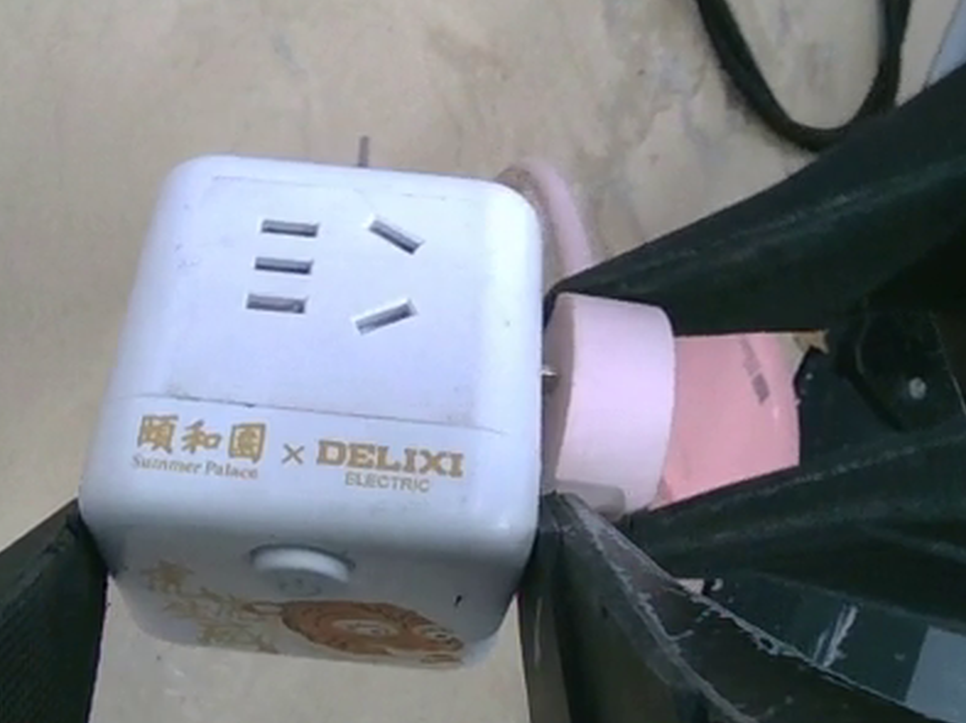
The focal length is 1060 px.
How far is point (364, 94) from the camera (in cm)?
32.9
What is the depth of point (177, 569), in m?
0.130
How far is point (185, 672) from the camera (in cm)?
26.8
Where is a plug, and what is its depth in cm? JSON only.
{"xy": [310, 469], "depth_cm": 12.4}
